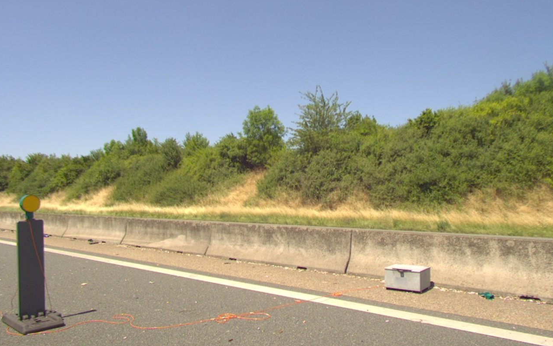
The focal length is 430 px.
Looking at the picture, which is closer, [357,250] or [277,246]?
[357,250]

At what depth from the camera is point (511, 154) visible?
26.7 meters

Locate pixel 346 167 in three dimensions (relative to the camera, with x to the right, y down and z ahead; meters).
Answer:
(5.74, -0.43, 35.63)

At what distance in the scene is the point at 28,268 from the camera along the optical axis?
9047 mm

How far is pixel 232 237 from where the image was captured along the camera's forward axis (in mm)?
10038

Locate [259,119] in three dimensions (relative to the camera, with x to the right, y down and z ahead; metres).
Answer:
(-1.71, -5.37, 45.14)

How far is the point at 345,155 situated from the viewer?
36.0 meters

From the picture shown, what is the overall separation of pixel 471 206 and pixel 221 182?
85.2 ft

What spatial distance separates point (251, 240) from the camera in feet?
31.6

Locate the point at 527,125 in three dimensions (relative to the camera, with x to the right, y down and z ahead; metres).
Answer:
(16.45, -3.01, 28.38)

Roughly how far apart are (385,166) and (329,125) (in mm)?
10822

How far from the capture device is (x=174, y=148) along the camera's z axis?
182ft

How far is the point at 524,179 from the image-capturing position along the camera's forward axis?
25.9 metres

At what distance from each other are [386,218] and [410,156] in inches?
259

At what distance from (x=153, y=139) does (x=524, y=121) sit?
2130 inches

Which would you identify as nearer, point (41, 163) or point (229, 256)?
point (229, 256)

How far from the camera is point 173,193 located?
46114 mm

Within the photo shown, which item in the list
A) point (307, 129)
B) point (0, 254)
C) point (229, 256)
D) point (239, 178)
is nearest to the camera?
point (229, 256)

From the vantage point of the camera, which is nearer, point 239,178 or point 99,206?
point 239,178

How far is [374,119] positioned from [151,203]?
83.9 feet

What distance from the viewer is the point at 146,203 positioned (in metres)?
50.0

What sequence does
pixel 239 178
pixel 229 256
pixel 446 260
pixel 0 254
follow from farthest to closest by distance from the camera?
pixel 239 178 → pixel 0 254 → pixel 229 256 → pixel 446 260

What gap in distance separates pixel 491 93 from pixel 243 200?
27.0m
